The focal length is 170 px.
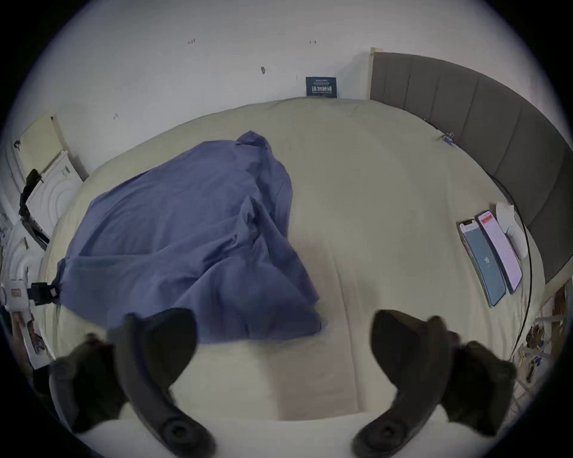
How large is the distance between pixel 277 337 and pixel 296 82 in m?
1.044

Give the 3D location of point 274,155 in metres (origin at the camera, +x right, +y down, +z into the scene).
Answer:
(-0.022, -0.135, 0.292)

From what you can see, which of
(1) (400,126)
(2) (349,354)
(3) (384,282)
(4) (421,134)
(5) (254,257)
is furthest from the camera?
(1) (400,126)

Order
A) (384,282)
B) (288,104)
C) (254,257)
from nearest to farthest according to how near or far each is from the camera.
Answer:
(384,282), (254,257), (288,104)

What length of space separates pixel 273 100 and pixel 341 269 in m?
0.959

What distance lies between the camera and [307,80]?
67.9 centimetres

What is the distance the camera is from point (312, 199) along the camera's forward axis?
217mm

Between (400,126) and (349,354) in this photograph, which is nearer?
(349,354)

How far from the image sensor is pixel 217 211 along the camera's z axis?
0.208 metres

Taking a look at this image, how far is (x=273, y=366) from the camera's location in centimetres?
11.5

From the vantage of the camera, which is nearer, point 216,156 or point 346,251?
point 346,251

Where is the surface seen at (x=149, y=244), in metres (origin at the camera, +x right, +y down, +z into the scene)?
(-0.196, 0.021, 0.192)

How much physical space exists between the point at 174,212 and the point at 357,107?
69.1 centimetres

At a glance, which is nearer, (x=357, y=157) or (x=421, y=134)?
(x=357, y=157)

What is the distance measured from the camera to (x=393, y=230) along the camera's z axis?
0.180 m

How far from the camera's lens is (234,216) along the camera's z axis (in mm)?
229

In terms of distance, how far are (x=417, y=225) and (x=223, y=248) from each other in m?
0.257

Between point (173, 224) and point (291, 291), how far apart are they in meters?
0.183

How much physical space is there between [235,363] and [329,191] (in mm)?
228

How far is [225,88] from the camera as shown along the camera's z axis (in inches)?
25.63

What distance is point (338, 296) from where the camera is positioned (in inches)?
5.72

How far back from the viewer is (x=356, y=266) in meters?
0.161

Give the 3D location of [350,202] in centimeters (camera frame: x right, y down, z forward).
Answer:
(8.4, -3.5, 21.0)
